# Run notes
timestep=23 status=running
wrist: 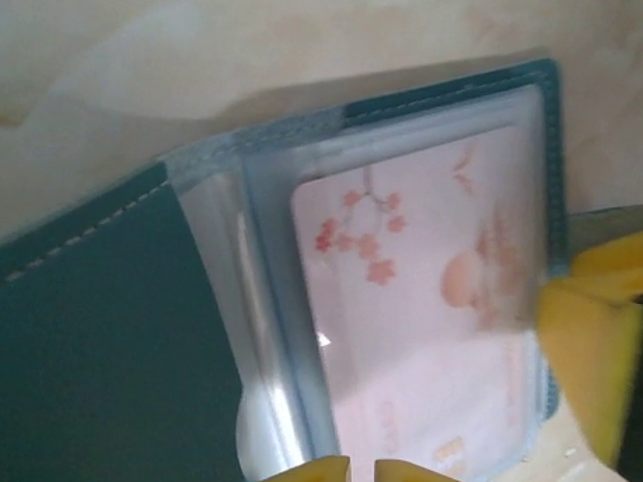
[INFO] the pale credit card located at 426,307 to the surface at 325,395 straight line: 1.1 in
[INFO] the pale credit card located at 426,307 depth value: 4.5 in
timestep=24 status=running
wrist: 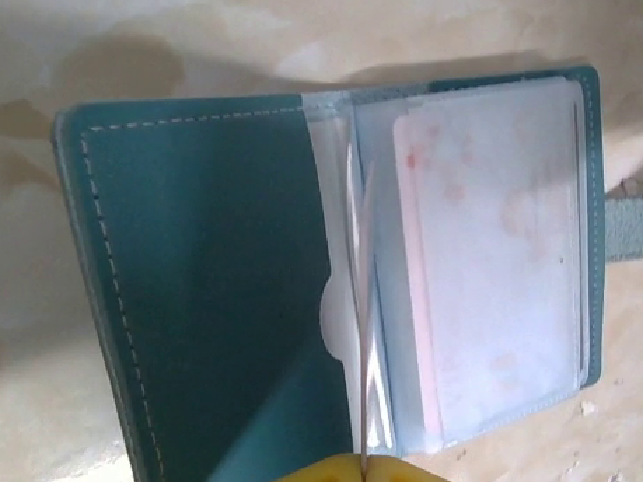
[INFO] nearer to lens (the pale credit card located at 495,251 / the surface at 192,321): the surface at 192,321
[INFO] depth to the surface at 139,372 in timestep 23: 3.7 in
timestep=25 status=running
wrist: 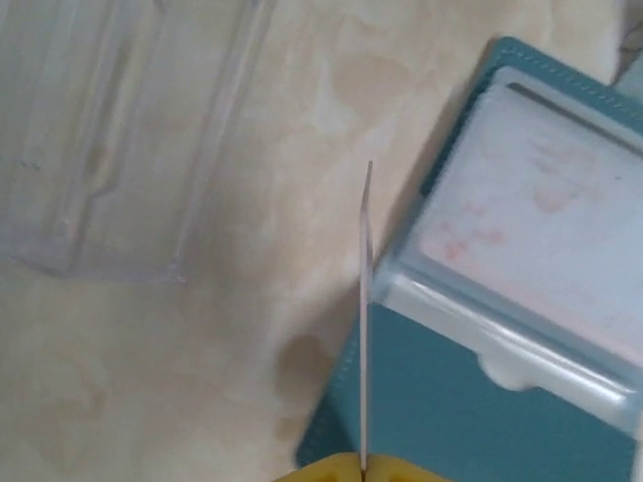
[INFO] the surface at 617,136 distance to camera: 6.7 in
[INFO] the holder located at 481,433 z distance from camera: 6.2 in
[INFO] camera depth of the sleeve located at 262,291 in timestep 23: 4.0 in
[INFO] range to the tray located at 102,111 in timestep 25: 7.7 in
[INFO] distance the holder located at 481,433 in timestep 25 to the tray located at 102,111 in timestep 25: 6.4 in
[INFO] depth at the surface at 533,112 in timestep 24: 5.7 in
